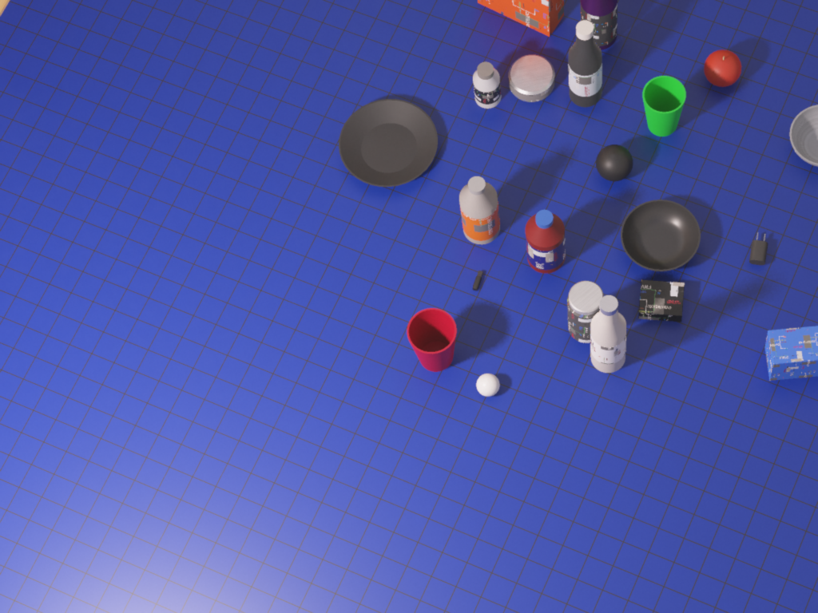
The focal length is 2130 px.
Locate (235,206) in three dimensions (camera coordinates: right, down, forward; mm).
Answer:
(-317, -183, 3891)

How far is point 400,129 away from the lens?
12.870ft

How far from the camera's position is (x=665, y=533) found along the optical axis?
3.577 meters

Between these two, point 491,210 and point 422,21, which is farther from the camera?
point 422,21

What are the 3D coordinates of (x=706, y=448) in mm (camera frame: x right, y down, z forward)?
(506, 241, 3632)

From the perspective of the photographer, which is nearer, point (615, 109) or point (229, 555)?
point (229, 555)

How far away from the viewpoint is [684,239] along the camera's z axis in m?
3.784

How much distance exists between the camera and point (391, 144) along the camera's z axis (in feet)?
12.833

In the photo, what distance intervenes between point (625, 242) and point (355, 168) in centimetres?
51.3

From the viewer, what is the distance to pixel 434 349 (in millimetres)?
3742

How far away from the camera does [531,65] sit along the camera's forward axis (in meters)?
3.919

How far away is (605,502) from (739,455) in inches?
9.55

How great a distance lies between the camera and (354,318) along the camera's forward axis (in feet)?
12.409

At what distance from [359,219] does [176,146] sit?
38.0cm

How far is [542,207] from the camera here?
151.19 inches

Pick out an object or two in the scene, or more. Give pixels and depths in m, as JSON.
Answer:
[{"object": "bottle", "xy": [479, 211], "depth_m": 3.706}]

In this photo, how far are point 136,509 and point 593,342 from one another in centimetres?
83.5

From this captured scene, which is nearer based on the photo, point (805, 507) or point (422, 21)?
point (805, 507)
